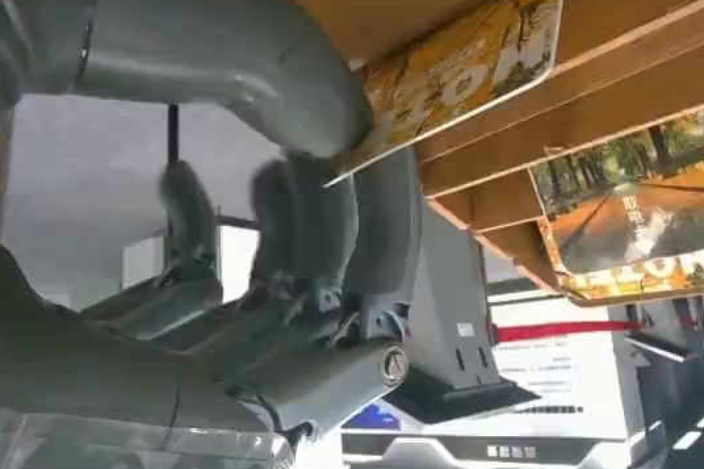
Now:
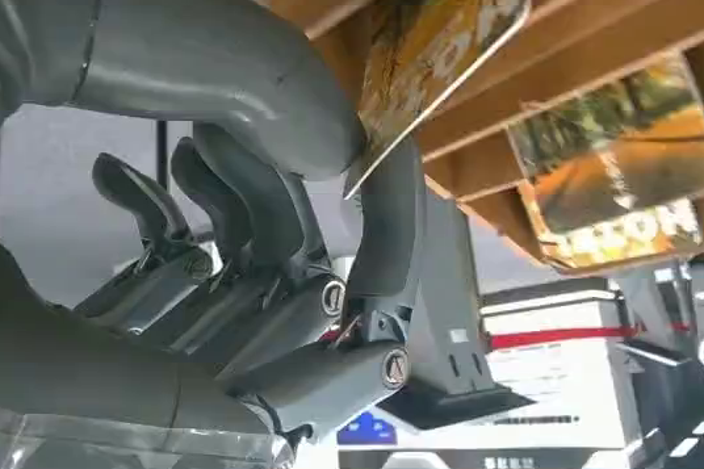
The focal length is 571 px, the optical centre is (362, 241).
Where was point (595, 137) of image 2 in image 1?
[618, 180]
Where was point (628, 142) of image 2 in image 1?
[651, 187]
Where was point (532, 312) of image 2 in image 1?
[539, 302]
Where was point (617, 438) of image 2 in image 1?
[620, 430]
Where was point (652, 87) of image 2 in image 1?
[679, 135]
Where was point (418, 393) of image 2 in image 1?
[422, 385]
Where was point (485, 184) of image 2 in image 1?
[503, 220]
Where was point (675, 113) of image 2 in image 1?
[702, 162]
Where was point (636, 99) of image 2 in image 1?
[662, 145]
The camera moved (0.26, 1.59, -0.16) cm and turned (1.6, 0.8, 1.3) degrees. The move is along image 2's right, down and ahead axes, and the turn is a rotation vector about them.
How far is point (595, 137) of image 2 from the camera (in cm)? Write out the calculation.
Match in image 1: (618, 180)
Lens distortion: small
Without the rotation = (618, 180) rotated by (-1.6, -0.8, -1.3) degrees = (607, 191)
Disparity in y = 191 - 137 = 54 px
Pixels from centre = 191 - 241 = -50 px
Depth = (focal length * move down - pixels from centre * move ahead) / disparity = (571 * 1.59 - (-50) * (-0.16)) / 54 = (907.89 - 8) / 54 = 899.89 / 54 = 16.7 cm
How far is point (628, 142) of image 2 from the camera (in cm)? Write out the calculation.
Match in image 1: (651, 187)
Lens distortion: small
Without the rotation = (651, 187) rotated by (-1.6, -0.8, -1.3) degrees = (639, 197)
Disparity in y = 197 - 142 = 55 px
Pixels from centre = 197 - 241 = -44 px
Depth = (focal length * move down - pixels from centre * move ahead) / disparity = (571 * 1.59 - (-44) * (-0.16)) / 55 = (907.89 - 7.04) / 55 = 900.85 / 55 = 16.4 cm
